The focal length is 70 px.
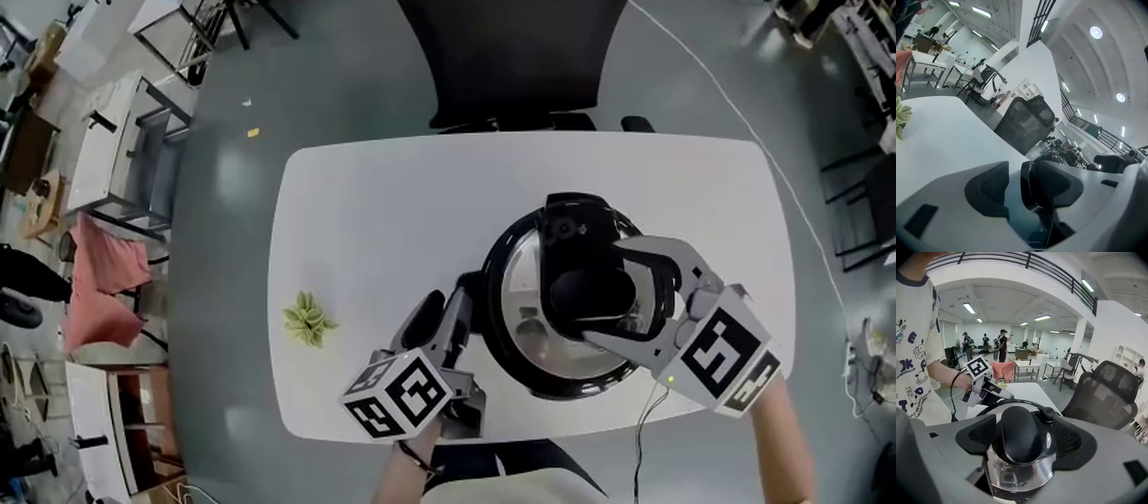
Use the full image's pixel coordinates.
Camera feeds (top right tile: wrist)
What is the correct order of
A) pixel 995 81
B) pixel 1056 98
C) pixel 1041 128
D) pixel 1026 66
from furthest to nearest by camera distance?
pixel 1056 98 > pixel 1026 66 > pixel 995 81 > pixel 1041 128

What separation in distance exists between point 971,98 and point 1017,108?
2.053 m

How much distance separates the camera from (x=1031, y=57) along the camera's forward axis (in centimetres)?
263.9

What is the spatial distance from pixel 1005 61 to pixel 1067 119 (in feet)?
21.129

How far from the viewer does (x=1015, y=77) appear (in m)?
2.930

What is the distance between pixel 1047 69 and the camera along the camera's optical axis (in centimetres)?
287.8

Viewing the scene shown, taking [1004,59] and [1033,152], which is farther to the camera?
[1004,59]

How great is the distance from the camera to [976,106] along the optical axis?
6.344 ft

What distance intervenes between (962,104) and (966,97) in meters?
1.995

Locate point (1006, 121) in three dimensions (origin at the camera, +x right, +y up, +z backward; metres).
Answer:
(-0.138, 0.046, -0.656)

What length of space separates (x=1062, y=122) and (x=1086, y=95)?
3.179 m

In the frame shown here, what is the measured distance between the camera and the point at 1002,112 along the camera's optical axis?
3116 mm

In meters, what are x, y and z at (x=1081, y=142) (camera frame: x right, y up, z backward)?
(3.820, -1.130, -4.008)

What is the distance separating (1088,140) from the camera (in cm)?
355.8

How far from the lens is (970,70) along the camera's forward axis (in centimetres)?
159.3

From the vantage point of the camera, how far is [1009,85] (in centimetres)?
304.1

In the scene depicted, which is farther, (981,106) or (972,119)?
(981,106)
